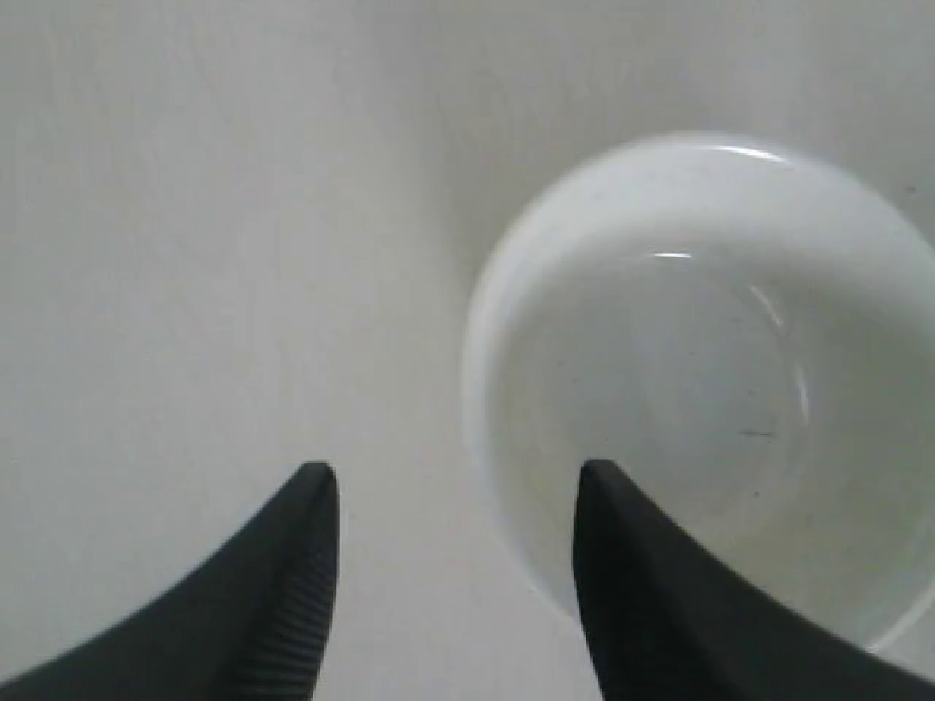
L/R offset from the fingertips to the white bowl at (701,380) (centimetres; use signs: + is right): 7.1
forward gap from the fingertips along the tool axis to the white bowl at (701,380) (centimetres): 8.9
